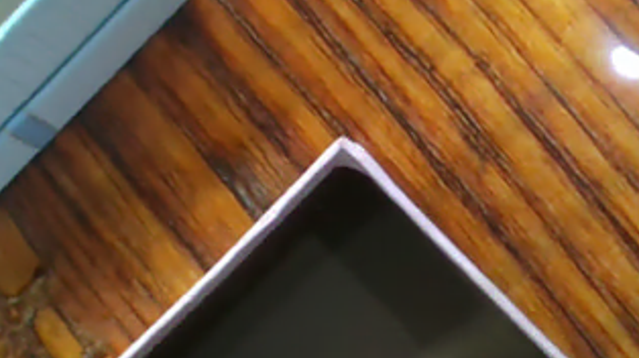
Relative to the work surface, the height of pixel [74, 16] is 5.1 cm.
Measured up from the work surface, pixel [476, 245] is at 0.0 cm.
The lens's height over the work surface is 33.2 cm.
